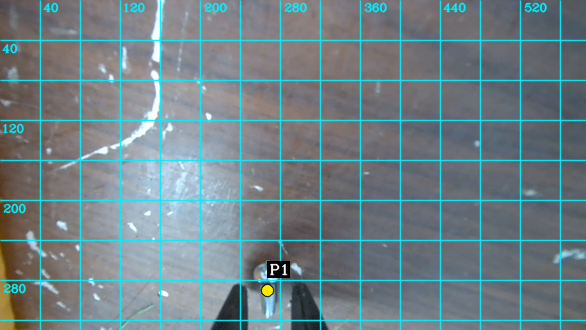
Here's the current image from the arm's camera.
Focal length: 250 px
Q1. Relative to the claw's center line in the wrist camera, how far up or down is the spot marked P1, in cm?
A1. 0.2cm up

